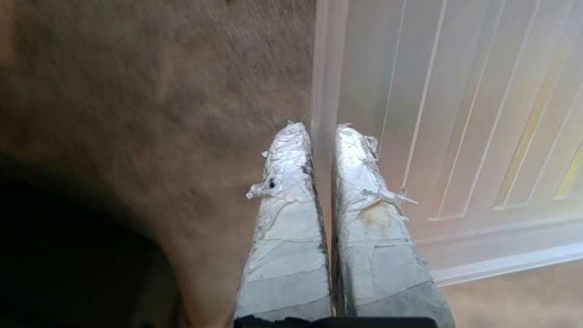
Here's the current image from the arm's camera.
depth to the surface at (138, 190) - 42.2 centimetres
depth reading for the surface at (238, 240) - 48.7 centimetres
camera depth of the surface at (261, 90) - 31.9 centimetres
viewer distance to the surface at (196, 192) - 42.1 centimetres
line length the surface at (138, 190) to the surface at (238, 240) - 13.8 centimetres
